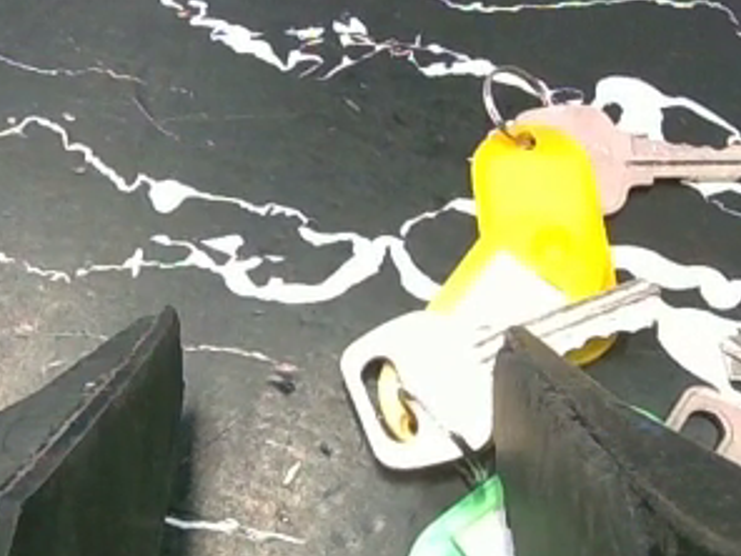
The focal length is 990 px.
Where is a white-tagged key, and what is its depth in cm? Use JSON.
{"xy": [441, 359], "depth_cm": 15.7}
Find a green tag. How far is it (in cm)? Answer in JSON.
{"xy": [464, 549], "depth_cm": 14.2}
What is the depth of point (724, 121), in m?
0.191
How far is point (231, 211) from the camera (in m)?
0.179
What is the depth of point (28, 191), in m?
0.181
